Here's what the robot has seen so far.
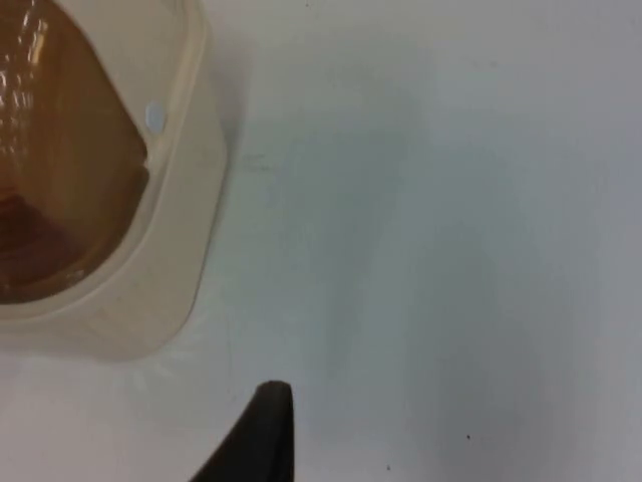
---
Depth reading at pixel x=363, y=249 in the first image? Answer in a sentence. Pixel x=363, y=249 in the first image appears at a camera distance of 0.474 meters.
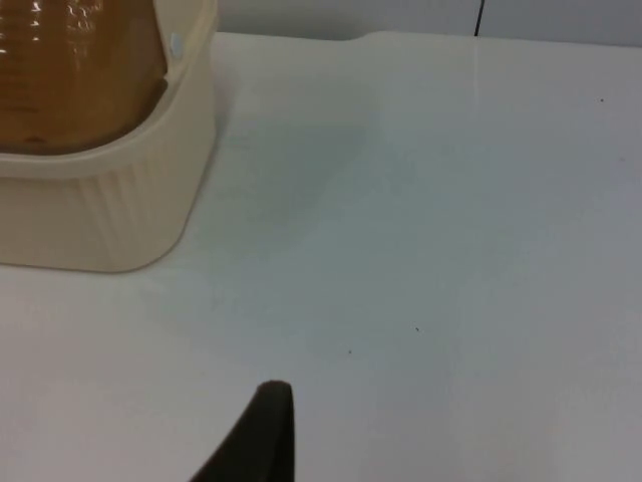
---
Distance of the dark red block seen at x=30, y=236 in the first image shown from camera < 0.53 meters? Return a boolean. true
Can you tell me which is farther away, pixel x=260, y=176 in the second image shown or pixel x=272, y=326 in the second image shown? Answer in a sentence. Between pixel x=272, y=326 in the second image shown and pixel x=260, y=176 in the second image shown, the one that lies farther from the camera is pixel x=260, y=176 in the second image shown.
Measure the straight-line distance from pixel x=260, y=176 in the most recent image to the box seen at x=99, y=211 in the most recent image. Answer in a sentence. The segment joining pixel x=260, y=176 in the most recent image and the box seen at x=99, y=211 in the most recent image has a length of 0.182 meters.
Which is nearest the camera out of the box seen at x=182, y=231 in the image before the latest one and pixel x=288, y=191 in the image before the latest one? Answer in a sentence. Of pixel x=288, y=191 in the image before the latest one and the box seen at x=182, y=231 in the image before the latest one, the one nearer the lens is the box seen at x=182, y=231 in the image before the latest one.
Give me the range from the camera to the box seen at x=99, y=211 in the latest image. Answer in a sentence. The z-distance from the camera to the box seen at x=99, y=211 in the latest image is 0.440 meters.
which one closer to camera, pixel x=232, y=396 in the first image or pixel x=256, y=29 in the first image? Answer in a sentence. Checking pixel x=232, y=396 in the first image against pixel x=256, y=29 in the first image, the one with less depth is pixel x=232, y=396 in the first image.
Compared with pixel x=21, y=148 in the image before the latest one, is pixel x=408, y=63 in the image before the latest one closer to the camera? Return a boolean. false
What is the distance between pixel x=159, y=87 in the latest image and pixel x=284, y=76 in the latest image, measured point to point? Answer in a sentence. The vector from pixel x=159, y=87 in the latest image to pixel x=284, y=76 in the latest image has a length of 0.267 meters.
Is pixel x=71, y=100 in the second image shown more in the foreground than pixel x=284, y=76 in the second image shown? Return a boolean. true
